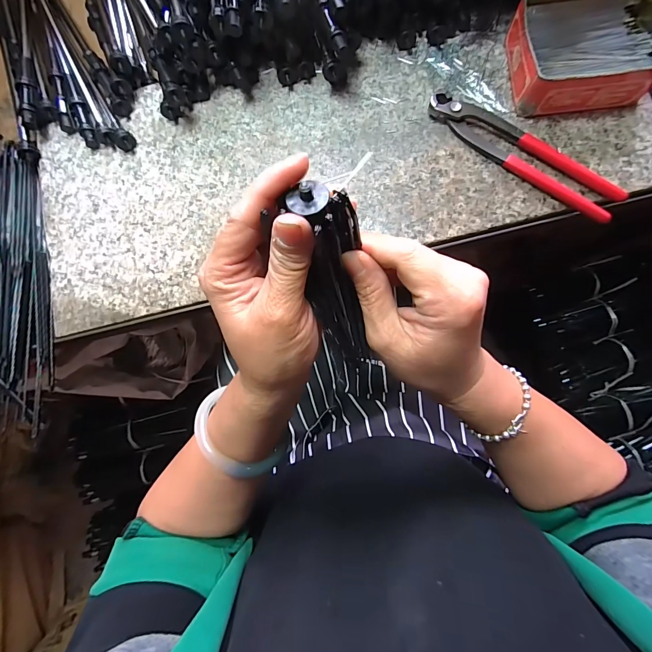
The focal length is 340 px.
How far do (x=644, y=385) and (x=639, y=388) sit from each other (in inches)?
0.58

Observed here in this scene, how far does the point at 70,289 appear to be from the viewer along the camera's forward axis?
0.367 metres

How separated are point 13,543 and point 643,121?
168.4 cm

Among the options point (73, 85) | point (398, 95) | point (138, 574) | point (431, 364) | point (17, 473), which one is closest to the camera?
point (431, 364)

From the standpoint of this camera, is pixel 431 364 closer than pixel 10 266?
Yes

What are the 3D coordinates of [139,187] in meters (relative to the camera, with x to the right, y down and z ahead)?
(-0.197, -0.151, 0.363)

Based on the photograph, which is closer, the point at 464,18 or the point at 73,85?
the point at 464,18

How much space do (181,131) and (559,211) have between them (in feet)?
1.293

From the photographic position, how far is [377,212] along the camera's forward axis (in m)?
0.328

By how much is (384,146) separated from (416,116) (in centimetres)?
4.6

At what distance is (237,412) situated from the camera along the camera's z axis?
217mm

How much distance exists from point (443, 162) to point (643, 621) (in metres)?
0.346

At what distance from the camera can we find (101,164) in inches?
14.61

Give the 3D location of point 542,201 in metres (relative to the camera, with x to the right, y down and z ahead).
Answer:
(0.207, -0.119, 0.307)

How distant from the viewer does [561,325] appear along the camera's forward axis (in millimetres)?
826

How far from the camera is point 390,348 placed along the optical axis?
0.192 meters

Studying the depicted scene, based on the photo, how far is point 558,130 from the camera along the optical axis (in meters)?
0.307

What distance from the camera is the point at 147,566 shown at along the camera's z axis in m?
0.256

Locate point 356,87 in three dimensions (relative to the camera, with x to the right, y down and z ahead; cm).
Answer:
(3.3, -25.3, 33.8)

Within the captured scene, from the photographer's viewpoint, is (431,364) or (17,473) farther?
(17,473)

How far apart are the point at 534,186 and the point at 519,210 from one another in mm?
28

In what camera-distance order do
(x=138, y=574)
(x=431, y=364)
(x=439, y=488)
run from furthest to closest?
(x=439, y=488)
(x=138, y=574)
(x=431, y=364)

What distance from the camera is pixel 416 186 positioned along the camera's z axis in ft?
1.062
